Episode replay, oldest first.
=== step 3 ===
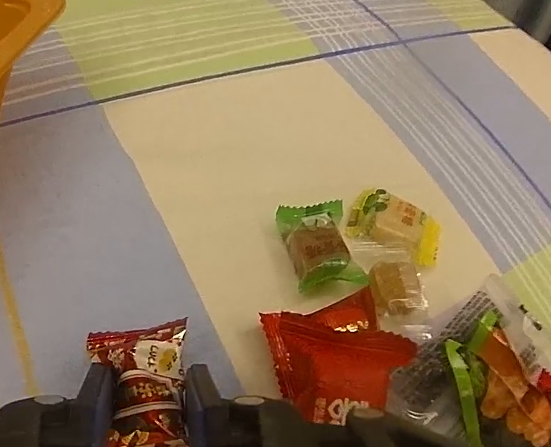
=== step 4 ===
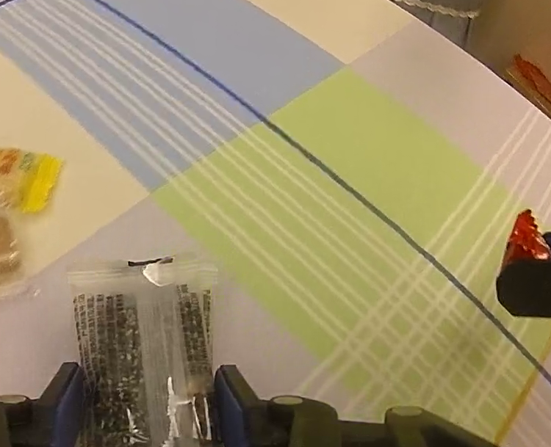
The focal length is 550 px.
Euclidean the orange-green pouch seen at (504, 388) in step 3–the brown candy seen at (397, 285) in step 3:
68 mm.
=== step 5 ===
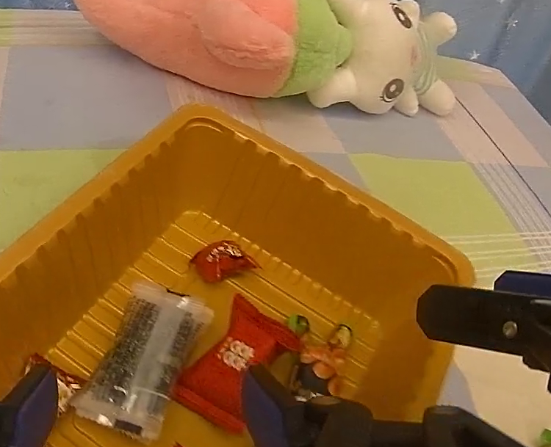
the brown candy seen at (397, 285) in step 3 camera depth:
225 mm.
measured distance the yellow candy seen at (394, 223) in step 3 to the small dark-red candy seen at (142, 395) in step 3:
146 mm.
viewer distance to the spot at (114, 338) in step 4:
145 mm.
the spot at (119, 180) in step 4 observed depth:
222 mm.
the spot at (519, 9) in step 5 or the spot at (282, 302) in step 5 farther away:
The spot at (519, 9) in step 5.
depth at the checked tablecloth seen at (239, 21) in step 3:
339 mm.
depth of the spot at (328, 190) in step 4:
244 mm.
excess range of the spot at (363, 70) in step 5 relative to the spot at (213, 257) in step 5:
166 mm.
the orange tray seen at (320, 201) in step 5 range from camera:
340 mm.
